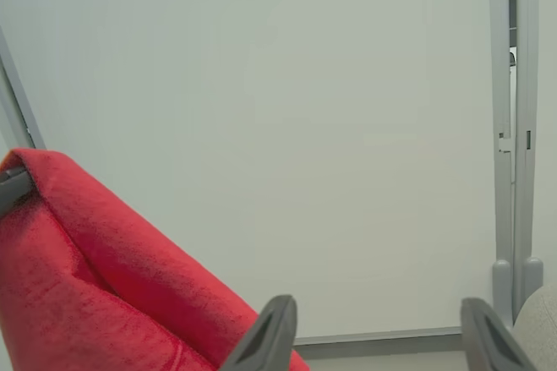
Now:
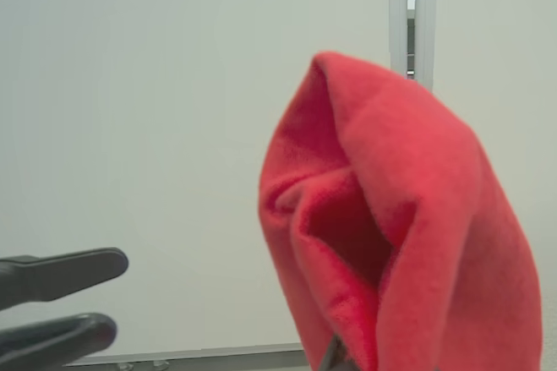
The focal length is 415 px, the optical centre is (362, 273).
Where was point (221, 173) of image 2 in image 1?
[325, 168]
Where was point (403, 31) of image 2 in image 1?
[505, 4]
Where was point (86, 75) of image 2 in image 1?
[204, 86]
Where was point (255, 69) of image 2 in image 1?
[355, 63]
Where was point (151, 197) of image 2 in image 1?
[263, 194]
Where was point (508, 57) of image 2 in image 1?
out of view
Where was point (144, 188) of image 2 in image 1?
[256, 187]
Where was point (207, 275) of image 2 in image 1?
[314, 266]
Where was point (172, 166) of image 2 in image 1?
[280, 164]
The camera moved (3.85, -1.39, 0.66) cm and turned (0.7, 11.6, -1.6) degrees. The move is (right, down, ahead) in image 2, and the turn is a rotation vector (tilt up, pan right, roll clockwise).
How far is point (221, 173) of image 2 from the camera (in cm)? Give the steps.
In image 1: (325, 168)
Lens distortion: small
With the camera's turn undone = (325, 168) rotated by (-0.7, -11.6, 1.6) degrees = (241, 167)
Parallax in x = 241 - 221 = 20 px
Pixels from centre = 241 - 362 = -121 px
Depth = (focal length * move right - pixels from centre * move ahead) / parallax = (415 * 3.85 - (-121) * 0.66) / 20 = (1597.75 - (-79.86)) / 20 = 1677.61 / 20 = 83.9 cm
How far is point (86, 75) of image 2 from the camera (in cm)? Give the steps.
In image 1: (204, 86)
Lens distortion: too large to triangulate
Depth by eye: about 74.1 cm
